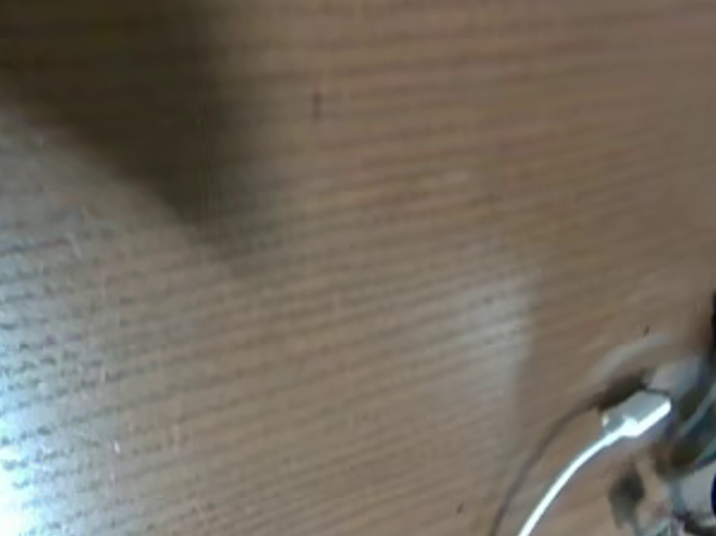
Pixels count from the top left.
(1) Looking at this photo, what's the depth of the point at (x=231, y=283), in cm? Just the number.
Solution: 12.7
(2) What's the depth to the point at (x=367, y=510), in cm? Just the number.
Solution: 17.7
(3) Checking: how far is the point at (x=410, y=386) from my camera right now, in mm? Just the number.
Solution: 169
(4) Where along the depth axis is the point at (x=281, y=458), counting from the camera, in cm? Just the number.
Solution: 15.1
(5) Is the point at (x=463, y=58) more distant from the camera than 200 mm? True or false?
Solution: False.
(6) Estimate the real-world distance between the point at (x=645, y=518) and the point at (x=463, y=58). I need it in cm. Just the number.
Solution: 20.6
